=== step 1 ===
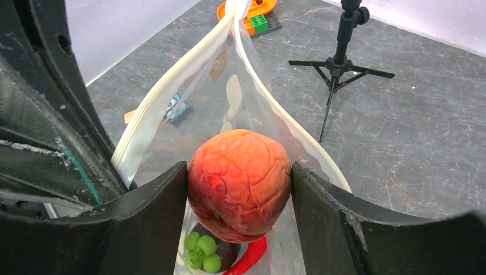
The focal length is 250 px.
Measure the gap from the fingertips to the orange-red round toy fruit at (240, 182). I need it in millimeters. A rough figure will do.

The separation between the fingertips and the orange-red round toy fruit at (240, 182) measures 26 millimeters.

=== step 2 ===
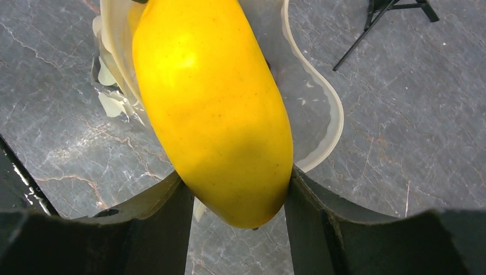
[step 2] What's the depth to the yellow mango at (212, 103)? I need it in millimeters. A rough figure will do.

The z-distance from the camera to the yellow mango at (212, 103) is 89 millimeters.

